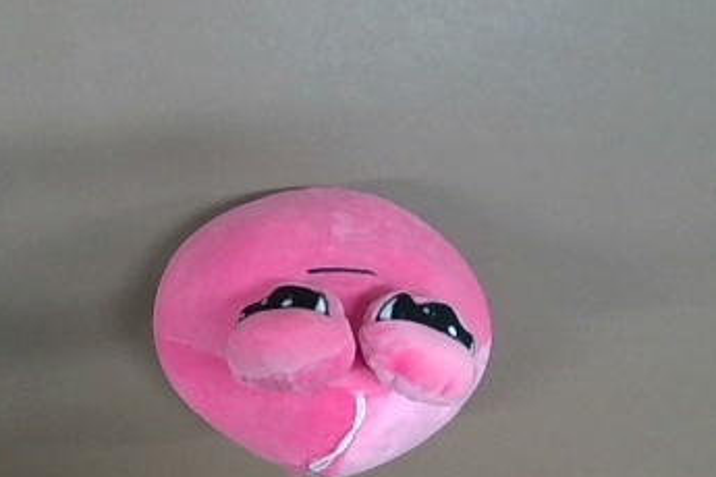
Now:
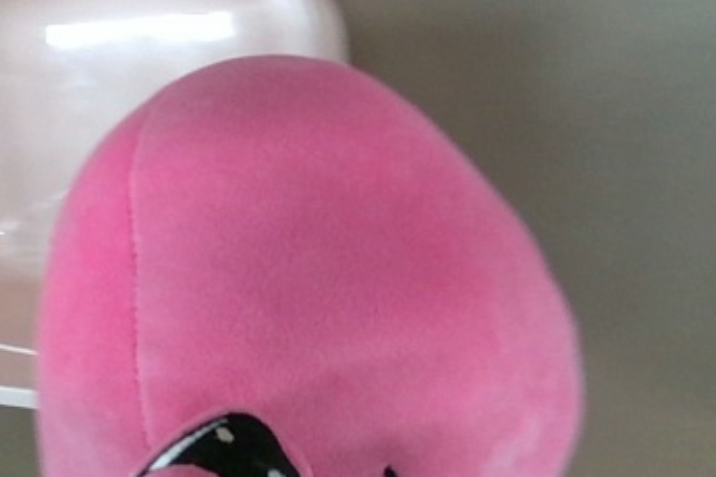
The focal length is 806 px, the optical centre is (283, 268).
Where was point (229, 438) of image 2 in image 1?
moved
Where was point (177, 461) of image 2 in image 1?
out of view
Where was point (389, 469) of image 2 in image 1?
out of view
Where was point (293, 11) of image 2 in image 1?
out of view
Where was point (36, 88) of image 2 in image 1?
out of view
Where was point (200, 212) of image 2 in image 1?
out of view
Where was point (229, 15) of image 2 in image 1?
out of view
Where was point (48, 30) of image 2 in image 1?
out of view
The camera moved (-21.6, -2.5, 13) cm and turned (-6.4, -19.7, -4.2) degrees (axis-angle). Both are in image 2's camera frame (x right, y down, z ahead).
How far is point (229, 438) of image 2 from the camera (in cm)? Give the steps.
Match in image 1: it moved, so can't triangulate
Depth: about 14.3 cm
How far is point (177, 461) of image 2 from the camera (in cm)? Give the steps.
Match in image 1: out of view, so can't triangulate
Depth: about 13.5 cm
